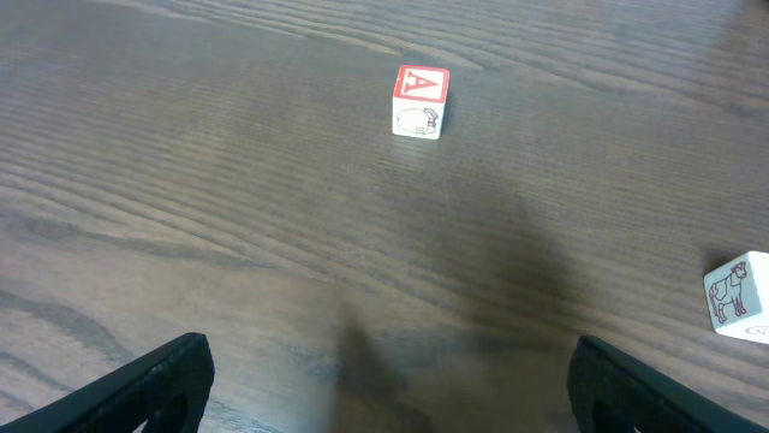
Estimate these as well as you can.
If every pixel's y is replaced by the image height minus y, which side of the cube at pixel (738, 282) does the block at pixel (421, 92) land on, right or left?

left

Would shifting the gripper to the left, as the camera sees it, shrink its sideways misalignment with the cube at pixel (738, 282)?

no

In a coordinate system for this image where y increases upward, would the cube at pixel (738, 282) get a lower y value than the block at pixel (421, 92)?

yes

